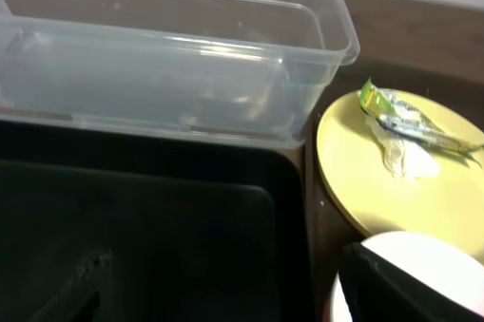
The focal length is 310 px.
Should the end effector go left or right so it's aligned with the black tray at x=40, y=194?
left
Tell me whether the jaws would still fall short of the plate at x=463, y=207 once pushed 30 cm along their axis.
no
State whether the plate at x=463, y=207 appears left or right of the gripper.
right
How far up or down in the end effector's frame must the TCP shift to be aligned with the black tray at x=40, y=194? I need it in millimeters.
58 mm down
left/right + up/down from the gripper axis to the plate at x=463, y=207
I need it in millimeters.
206 mm right; 88 mm down
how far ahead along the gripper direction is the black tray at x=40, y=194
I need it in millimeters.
around 121 mm
